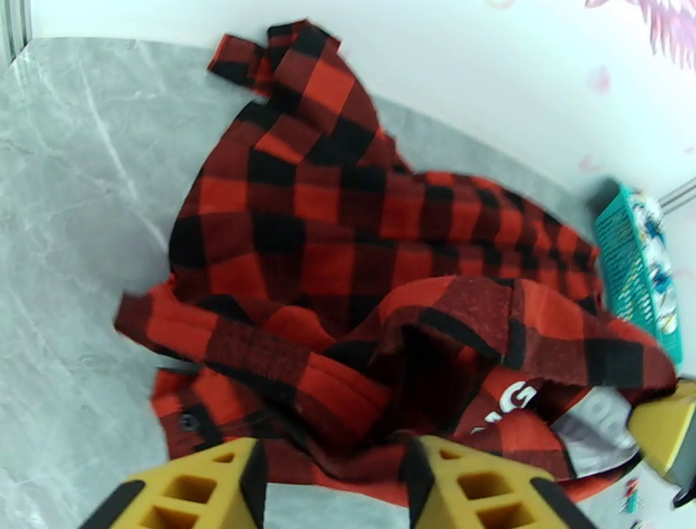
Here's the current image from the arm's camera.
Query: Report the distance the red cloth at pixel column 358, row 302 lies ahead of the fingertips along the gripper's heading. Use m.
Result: ~0.179 m
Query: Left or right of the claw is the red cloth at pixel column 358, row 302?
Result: Right
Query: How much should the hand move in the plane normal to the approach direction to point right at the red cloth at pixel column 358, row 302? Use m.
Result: Right: 0.014 m, then down: 0.064 m
